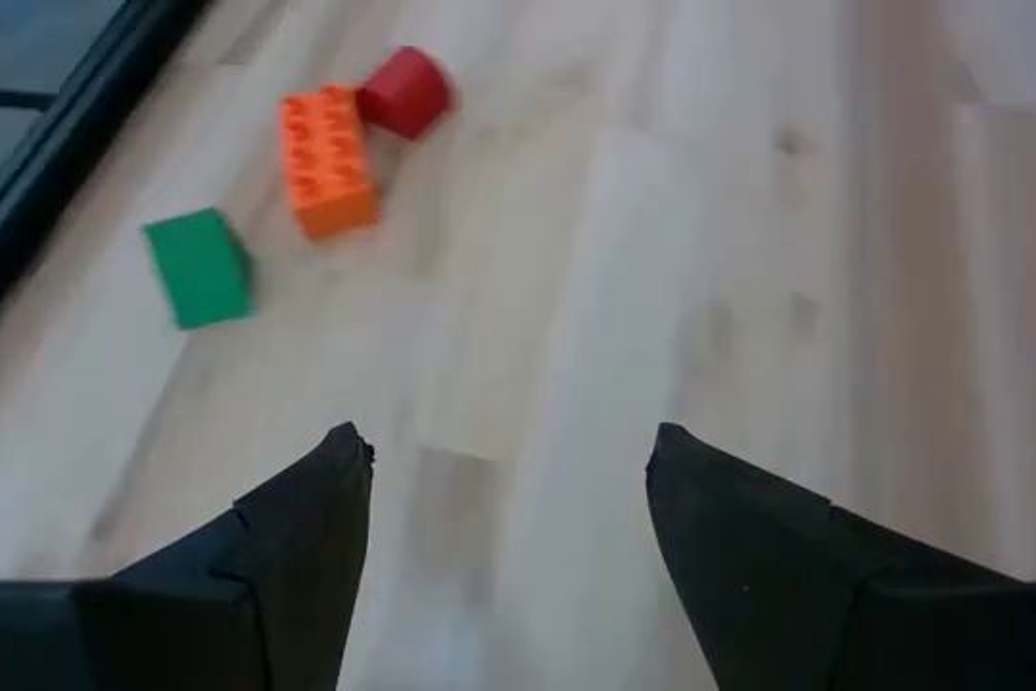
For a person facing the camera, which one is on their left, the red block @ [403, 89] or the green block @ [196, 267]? The red block.
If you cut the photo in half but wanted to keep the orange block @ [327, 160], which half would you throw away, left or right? Right.
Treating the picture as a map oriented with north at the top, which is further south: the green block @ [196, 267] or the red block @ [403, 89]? The green block.
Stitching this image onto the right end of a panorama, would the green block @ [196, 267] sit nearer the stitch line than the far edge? Yes.
